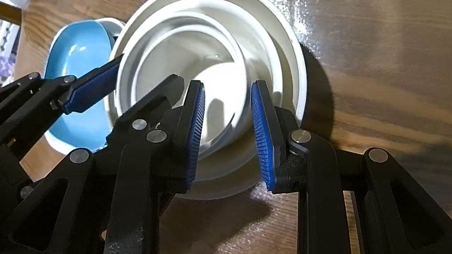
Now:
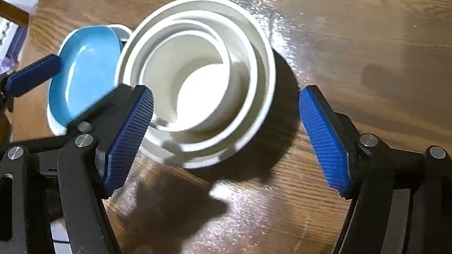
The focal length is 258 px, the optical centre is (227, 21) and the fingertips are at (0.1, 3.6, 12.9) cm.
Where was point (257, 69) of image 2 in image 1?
[281, 67]
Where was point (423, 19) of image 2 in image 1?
out of view
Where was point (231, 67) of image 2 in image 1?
[246, 66]
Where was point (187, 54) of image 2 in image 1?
[187, 53]
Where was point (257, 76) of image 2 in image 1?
[281, 74]
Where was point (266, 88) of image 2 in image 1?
[295, 88]
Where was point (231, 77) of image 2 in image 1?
[248, 78]
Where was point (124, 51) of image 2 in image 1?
[115, 48]
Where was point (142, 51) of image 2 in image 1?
[132, 54]
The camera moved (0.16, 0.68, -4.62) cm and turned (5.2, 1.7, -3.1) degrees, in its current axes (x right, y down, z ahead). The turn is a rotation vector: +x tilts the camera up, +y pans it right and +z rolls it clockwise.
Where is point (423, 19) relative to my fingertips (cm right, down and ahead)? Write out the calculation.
Same point in image 1: out of view, so can't triangulate
Estimated depth ~ 19.9 cm
Right of the camera ~ 19.3 cm
Down from the camera ~ -0.2 cm
Offset = (right, down, depth) - fingertips = (19.3, -0.2, 19.9) - (0.1, 3.6, 12.9) = (19.2, -3.8, 7.0) cm
Between the fingers? no
